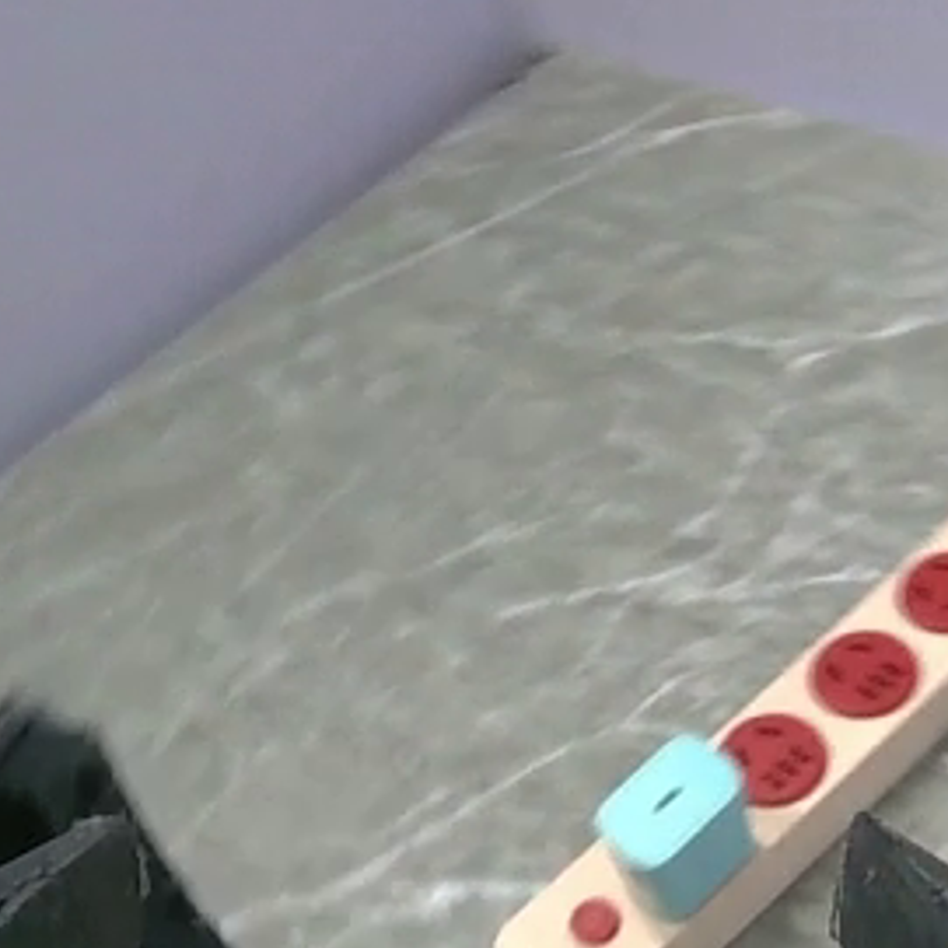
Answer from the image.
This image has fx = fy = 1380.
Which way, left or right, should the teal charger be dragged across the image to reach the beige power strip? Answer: right
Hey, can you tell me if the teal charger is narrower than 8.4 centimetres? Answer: yes
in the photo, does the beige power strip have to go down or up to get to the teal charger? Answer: down
